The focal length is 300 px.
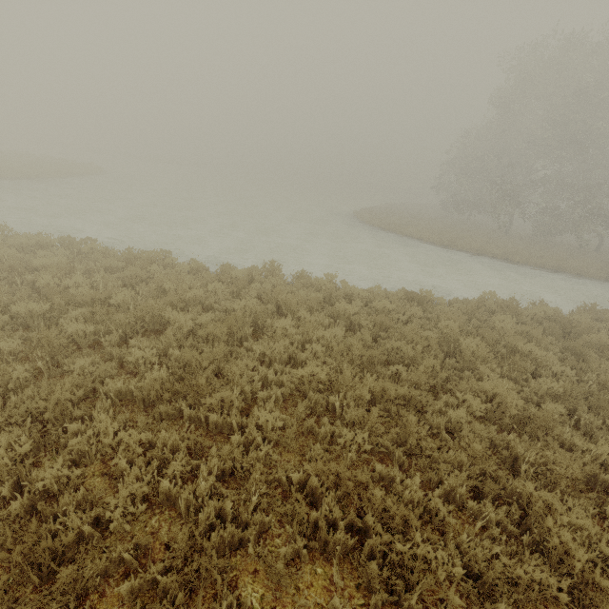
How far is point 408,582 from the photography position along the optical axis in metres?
3.30

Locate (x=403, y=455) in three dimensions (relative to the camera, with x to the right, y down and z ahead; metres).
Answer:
(1.58, 2.39, 4.83)

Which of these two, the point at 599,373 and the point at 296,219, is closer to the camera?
the point at 599,373

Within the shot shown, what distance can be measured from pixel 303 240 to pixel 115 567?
56.6ft

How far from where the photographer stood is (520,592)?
124 inches

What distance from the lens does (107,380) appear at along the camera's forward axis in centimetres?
504

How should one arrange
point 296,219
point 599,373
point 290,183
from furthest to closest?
point 290,183, point 296,219, point 599,373

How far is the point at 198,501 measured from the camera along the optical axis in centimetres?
362

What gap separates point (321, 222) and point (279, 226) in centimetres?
507

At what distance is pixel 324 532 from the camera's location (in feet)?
11.0

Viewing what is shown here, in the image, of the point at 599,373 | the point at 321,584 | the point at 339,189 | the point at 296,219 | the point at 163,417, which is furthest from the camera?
the point at 339,189

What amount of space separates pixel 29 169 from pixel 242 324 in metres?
28.0

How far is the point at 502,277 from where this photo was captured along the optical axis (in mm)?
17203

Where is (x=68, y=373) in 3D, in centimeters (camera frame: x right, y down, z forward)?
(-410, 120, 530)

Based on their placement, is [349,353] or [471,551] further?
[349,353]

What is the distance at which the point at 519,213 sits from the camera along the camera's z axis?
28766 mm

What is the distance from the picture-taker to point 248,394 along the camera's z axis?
5.24 m

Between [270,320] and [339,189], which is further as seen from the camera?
[339,189]

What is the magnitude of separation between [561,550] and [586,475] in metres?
2.07

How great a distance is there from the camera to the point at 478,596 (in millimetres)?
3213

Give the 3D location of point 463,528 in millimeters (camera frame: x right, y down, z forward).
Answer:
(2053, 2886, 3922)
